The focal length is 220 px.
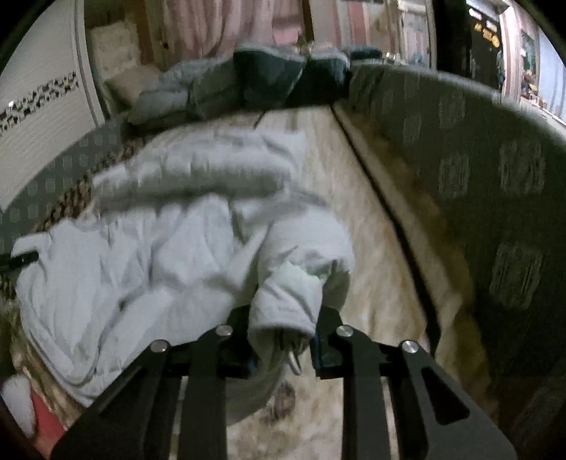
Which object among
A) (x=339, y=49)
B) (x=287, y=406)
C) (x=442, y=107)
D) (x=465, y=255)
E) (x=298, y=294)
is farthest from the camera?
(x=339, y=49)

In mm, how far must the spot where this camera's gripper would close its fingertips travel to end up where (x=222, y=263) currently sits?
118

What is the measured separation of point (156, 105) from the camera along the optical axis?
97.6cm

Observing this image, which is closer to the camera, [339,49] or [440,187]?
[440,187]

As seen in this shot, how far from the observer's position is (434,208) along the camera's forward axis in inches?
10.93

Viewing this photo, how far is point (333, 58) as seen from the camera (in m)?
0.750

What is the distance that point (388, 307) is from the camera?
0.201 meters

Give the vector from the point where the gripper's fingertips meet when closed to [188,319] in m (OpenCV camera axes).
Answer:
(-0.085, 0.041, 0.038)

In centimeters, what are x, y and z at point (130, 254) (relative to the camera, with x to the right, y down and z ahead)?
(-21.5, 3.2, 24.8)

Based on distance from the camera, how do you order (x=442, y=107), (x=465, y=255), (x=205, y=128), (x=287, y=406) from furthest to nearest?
1. (x=205, y=128)
2. (x=442, y=107)
3. (x=465, y=255)
4. (x=287, y=406)

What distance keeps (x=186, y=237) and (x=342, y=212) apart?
22.7 cm

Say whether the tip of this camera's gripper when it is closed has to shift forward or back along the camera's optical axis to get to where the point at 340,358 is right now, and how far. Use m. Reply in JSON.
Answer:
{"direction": "back", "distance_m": 0.062}

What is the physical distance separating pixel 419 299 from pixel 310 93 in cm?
95.8

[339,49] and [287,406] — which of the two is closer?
[287,406]

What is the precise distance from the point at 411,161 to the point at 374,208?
0.512 feet

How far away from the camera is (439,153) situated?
277 mm

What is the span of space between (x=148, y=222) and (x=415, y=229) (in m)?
0.406

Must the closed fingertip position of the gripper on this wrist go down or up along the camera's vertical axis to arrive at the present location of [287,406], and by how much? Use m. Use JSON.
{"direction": "down", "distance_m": 0.118}

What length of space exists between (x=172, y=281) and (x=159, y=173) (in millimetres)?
208

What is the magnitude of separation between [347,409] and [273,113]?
990mm

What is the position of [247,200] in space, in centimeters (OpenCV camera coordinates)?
(-5.0, -4.3, 29.7)

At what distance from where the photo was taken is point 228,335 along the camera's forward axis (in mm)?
74

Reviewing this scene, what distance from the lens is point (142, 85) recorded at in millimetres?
1281

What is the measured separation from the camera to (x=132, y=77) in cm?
122.1

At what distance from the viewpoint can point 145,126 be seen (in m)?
1.056

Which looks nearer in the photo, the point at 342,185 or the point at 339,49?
the point at 342,185

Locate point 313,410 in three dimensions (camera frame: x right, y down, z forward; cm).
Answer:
(2.6, 15.5, 14.0)
